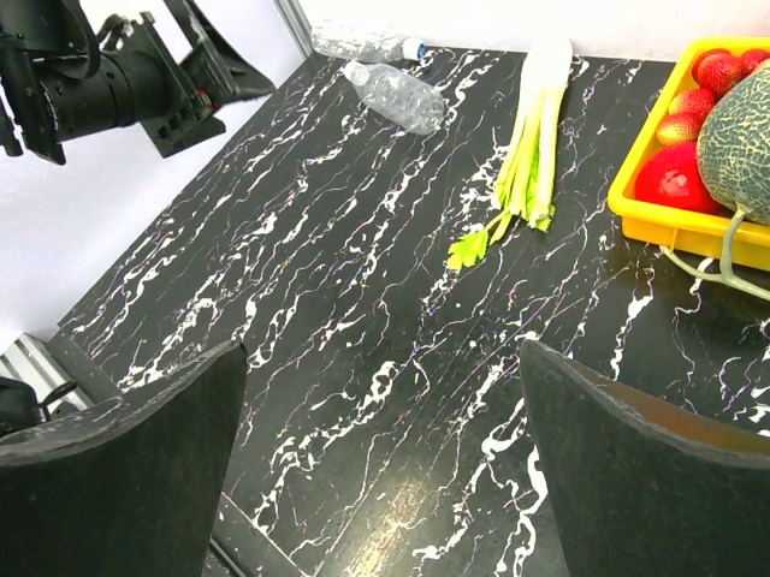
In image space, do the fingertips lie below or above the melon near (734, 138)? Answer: below
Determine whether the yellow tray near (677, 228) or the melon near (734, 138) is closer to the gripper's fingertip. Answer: the melon
